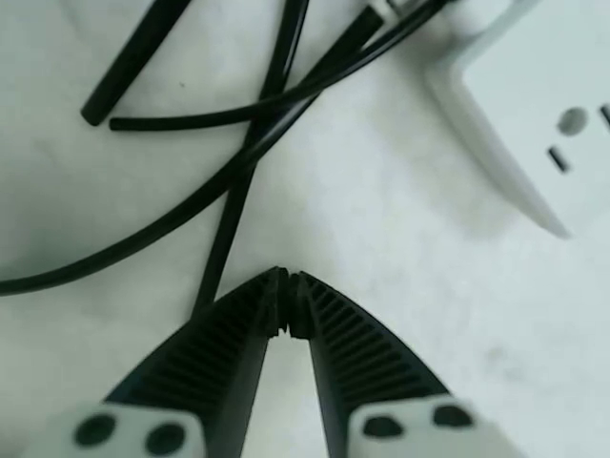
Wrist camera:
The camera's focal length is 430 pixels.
what is distance of the surface at (554, 424) to the camera
Answer in metres. Leave out the unit. -> 0.149
What's the z-distance of the surface at (225, 359) from the camera (metres)? Leave out the unit. -> 0.090
quick q: the surface at (43, 302) under 0.08m from the cam? Return a boolean. -> false
What is the depth value of the surface at (456, 66) (metres)? Leave out the unit. -> 0.088
quick q: the surface at (18, 299) under 0.07m from the cam? Return a boolean. -> false
